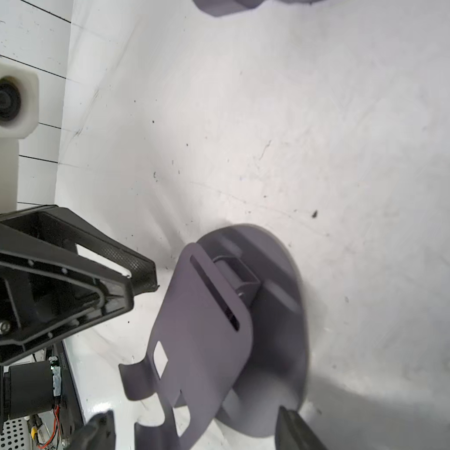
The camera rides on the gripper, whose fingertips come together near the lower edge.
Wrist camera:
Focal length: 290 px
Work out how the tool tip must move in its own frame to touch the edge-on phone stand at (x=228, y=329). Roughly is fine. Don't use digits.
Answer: Twelve millimetres right, then twenty millimetres up, then twenty-two millimetres forward
